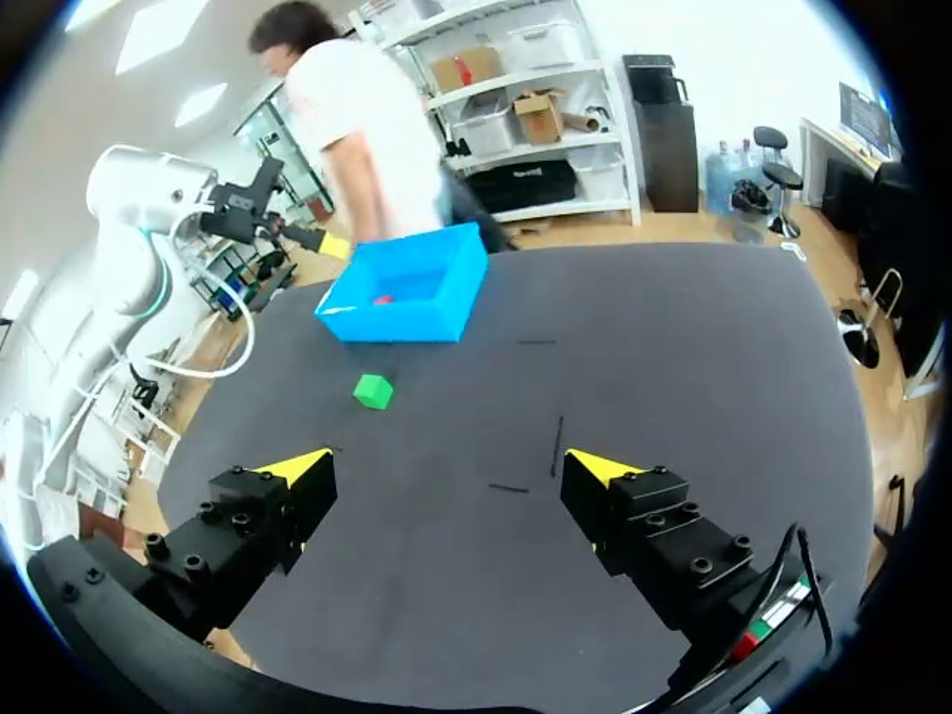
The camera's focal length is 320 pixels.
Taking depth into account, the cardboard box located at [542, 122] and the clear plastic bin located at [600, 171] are 418 mm apart.
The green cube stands 27 mm high.
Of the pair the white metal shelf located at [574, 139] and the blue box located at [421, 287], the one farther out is the white metal shelf.
